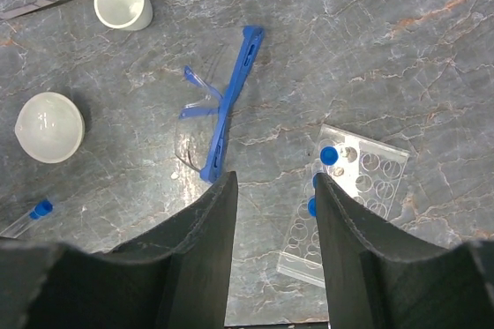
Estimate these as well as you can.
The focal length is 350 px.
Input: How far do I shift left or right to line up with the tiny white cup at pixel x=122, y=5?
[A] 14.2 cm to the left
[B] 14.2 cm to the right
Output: [A] 14.2 cm to the left
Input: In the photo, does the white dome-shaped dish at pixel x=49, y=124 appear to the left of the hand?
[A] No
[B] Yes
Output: [B] Yes
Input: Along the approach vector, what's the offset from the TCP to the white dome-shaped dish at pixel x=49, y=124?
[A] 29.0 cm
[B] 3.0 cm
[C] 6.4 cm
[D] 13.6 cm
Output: [D] 13.6 cm
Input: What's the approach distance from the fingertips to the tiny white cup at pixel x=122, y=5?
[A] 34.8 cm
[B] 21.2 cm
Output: [B] 21.2 cm
